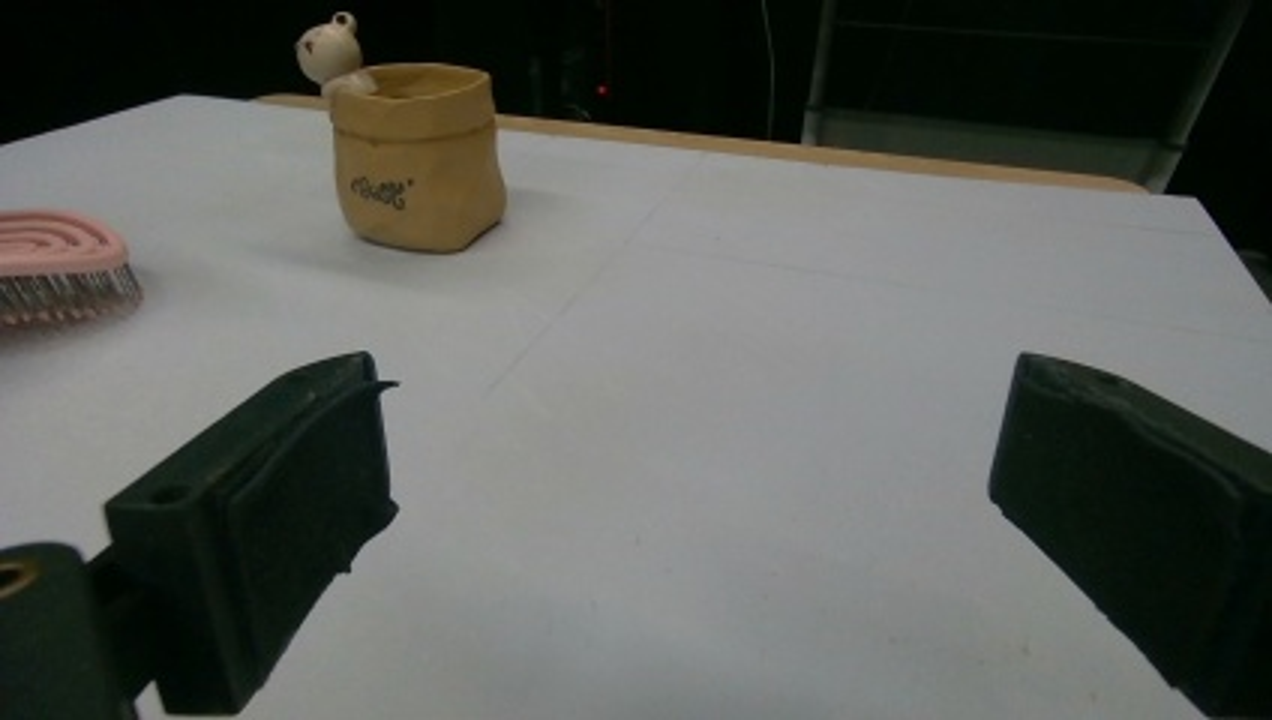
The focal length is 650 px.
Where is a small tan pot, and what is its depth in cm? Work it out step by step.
Location: (421, 193)
Endpoints: (338, 164), (496, 152)
Span in pixels = √((496 - 338)² + (164 - 152)²) = 158 px
True span ≈ 7.6 cm
Distance from the camera = focal length · true span / span in pixels = 650 · 7.6 / 158 = 31.3 cm
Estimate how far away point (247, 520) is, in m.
0.061
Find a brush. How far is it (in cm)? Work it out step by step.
Location: (67, 283)
Endpoints: (70, 214), (70, 322)
Span in pixels = 322 - 214 = 108 px
True span ≈ 4.7 cm
Distance from the camera = focal length · true span / span in pixels = 650 · 4.7 / 108 = 28.3 cm
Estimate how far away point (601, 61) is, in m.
1.966
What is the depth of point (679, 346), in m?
0.259
